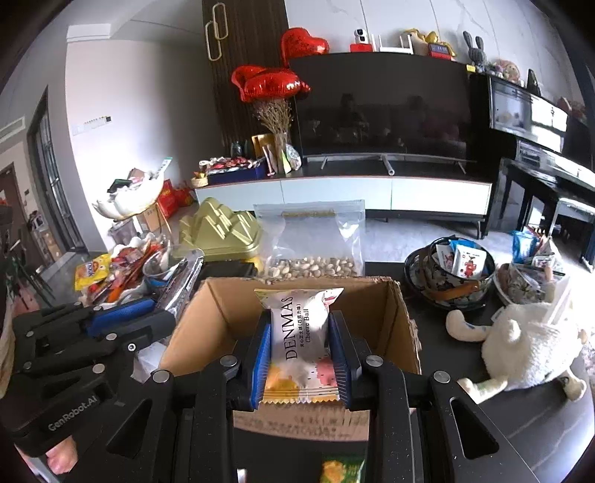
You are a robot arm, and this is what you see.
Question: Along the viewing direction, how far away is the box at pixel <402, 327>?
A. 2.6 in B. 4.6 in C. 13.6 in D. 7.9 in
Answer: D

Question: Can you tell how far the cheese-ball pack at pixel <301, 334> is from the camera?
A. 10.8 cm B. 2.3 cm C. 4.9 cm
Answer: A

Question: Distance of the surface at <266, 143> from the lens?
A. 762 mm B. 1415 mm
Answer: B

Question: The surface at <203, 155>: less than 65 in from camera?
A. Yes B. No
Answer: B

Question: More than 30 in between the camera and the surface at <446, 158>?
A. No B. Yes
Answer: B

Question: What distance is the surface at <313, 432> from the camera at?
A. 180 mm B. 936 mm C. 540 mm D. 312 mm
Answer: A

